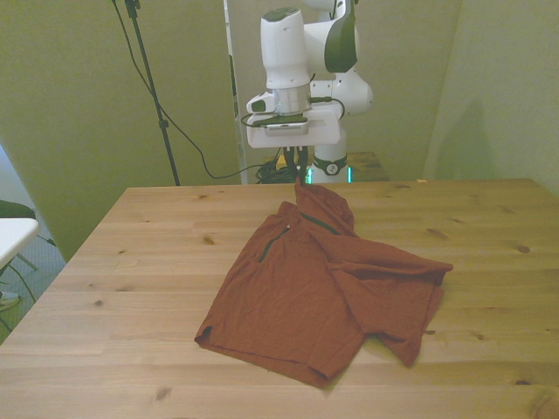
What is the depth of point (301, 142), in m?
0.714
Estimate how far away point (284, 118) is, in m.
0.681
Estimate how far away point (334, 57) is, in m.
0.655
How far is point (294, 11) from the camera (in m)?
0.591
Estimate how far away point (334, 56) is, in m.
0.654
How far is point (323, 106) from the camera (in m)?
0.676
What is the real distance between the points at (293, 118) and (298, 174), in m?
0.135
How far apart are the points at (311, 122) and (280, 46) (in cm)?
15.6
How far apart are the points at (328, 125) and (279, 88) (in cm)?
12.2
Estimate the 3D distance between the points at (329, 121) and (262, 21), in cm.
22.0
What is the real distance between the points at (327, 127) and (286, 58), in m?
0.156
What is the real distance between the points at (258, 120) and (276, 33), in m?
0.173
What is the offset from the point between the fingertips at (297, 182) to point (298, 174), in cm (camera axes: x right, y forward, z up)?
0.1, -2.4, 1.6
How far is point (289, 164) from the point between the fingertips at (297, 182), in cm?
5.2
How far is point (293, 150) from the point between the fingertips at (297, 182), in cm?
8.3
